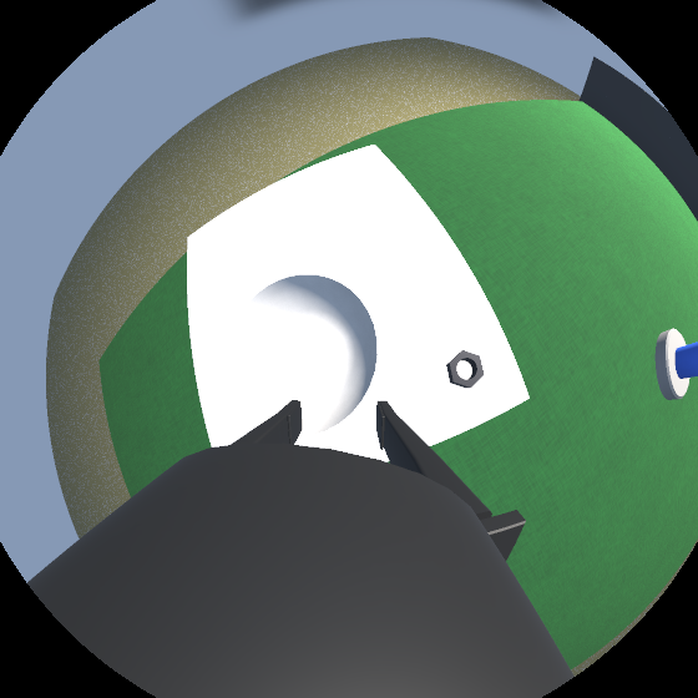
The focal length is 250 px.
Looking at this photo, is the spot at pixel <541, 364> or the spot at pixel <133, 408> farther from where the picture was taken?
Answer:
In this photo, of the spot at pixel <541, 364> and the spot at pixel <133, 408>, the more distant one is the spot at pixel <133, 408>.
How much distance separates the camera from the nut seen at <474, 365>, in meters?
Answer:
Looking through the camera, the nut seen at <474, 365> is about 0.177 metres away.
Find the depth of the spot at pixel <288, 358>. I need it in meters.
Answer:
From the look of it, the spot at pixel <288, 358> is 0.213 metres from the camera.
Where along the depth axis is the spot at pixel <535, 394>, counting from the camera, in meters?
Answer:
The distance between the camera and the spot at pixel <535, 394> comes out to 0.169 metres.
